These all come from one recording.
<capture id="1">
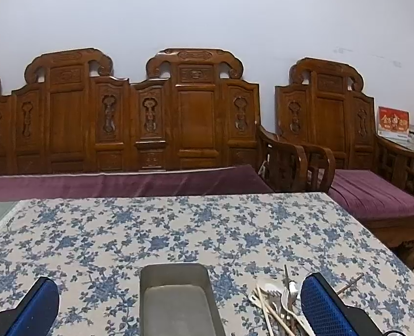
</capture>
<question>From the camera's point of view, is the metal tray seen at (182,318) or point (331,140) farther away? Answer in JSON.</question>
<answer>{"answer": "point (331,140)"}</answer>
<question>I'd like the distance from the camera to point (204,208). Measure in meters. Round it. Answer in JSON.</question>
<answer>{"answer_m": 0.9}</answer>
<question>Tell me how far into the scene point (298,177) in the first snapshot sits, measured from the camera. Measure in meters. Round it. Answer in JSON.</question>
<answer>{"answer_m": 1.1}</answer>
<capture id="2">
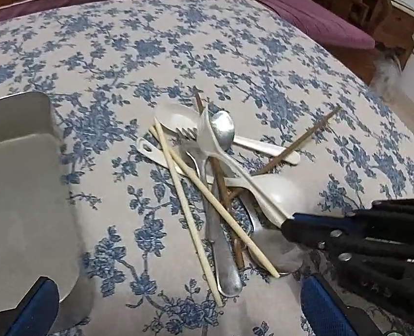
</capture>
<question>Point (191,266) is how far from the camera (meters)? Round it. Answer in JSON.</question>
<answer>{"answer_m": 0.2}</answer>
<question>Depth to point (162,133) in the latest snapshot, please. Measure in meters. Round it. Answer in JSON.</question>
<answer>{"answer_m": 0.3}</answer>
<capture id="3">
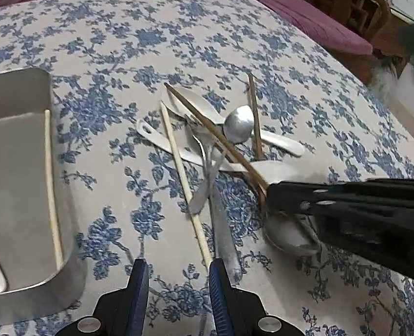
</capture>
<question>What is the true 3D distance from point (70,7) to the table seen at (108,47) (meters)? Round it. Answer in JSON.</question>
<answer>{"answer_m": 0.2}</answer>
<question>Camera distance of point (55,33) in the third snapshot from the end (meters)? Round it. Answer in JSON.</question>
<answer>{"answer_m": 1.4}</answer>
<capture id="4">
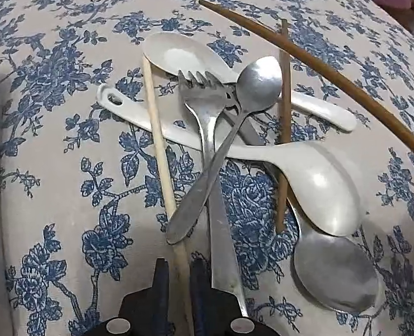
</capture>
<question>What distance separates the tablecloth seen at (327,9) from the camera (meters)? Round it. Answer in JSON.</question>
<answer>{"answer_m": 0.3}</answer>
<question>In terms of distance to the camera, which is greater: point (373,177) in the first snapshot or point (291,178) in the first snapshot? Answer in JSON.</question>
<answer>{"answer": "point (373,177) in the first snapshot"}</answer>
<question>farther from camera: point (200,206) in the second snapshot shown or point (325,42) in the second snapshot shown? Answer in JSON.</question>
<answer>{"answer": "point (325,42) in the second snapshot shown"}</answer>
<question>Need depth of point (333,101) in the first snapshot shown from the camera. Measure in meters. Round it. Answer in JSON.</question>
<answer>{"answer_m": 1.7}</answer>
